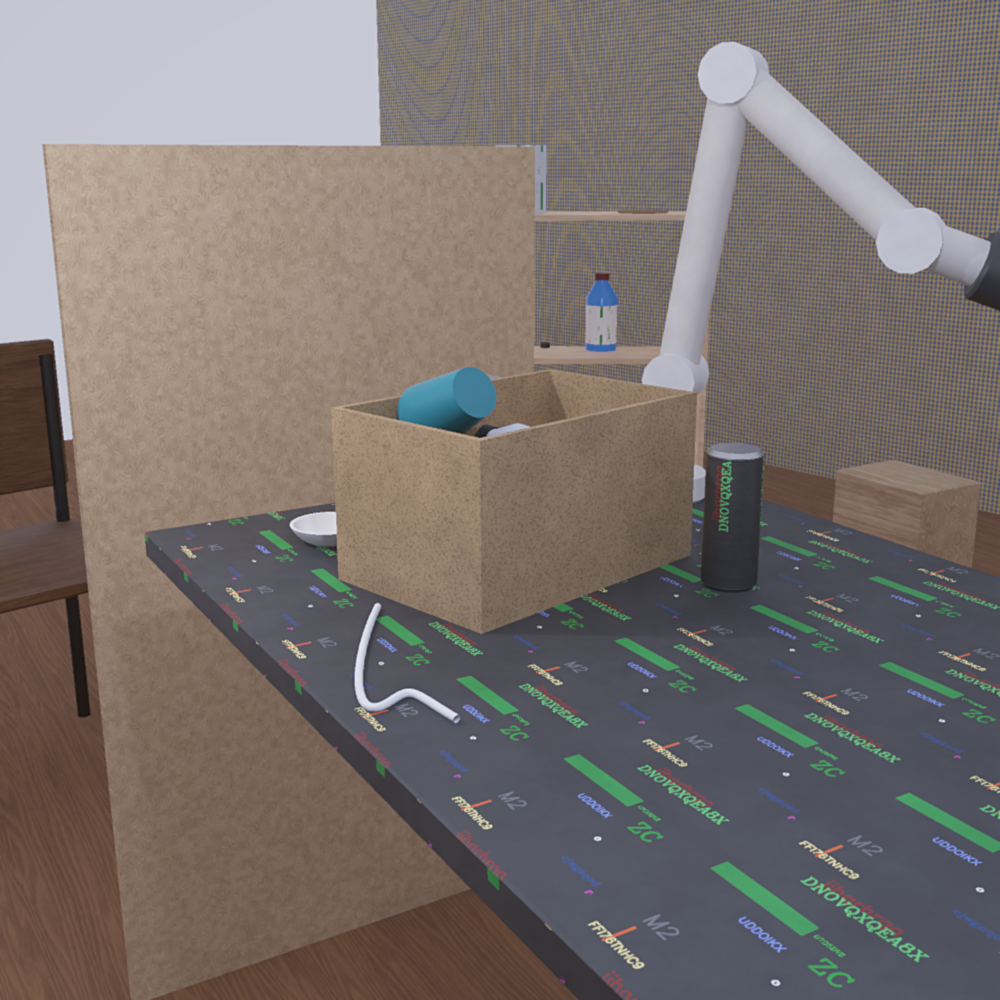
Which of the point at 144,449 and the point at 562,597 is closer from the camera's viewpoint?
the point at 562,597

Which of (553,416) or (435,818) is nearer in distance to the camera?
(435,818)

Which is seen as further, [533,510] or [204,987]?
[204,987]

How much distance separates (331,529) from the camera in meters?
1.298

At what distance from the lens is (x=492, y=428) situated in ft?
3.963

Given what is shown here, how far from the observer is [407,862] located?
1.956m

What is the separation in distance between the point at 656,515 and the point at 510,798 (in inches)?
18.62

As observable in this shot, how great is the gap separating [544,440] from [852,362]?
3.761 m

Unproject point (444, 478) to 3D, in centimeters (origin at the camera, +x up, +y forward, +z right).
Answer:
(1.8, 101.6, -4.7)

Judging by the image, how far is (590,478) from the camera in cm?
108.6

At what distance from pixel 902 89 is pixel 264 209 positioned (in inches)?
129.69

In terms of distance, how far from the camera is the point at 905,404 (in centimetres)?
439.5

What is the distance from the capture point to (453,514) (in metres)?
1.017

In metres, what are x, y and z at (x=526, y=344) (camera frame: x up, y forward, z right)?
(0.241, 1.841, 0.041)

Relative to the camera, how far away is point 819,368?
15.224ft

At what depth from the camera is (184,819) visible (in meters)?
1.731

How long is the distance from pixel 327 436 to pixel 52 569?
843 mm

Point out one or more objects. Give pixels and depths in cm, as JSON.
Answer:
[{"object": "can", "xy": [732, 516], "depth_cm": 109.3}]
